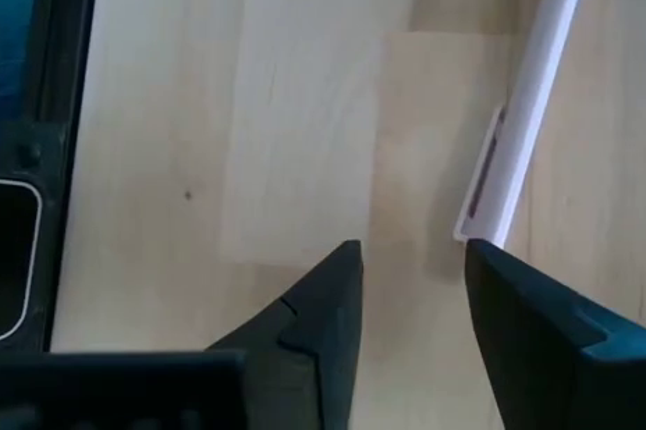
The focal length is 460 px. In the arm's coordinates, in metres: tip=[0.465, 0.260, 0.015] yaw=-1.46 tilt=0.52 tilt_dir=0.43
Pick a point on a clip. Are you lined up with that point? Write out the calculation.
Clip: pixel (493, 194)
Going straight down, the gripper lands at: (425, 257)
Error right in the image ≈ 0.019 m
Error up in the image ≈ 0.017 m
Image right, in the arm's axes = (cos(yaw), sin(yaw)) = (cos(-1.46), sin(-1.46)) = (0.111, -0.994)
Image up, in the arm's axes = (-sin(yaw), cos(yaw)) = (0.994, 0.111)
Move = error right × image right + error up × image up = 0.019 × (0.111, -0.994) + 0.017 × (0.994, 0.111) = (0.019, -0.017) m
Goal = tip + move = (0.465, 0.260) + (0.019, -0.017) = (0.484, 0.243) m
Distance to move = √(0.019² + (-0.017)²) = 0.025 m
Lined up (within 0.02 m)? 0.025 ≥ 0.02, so no
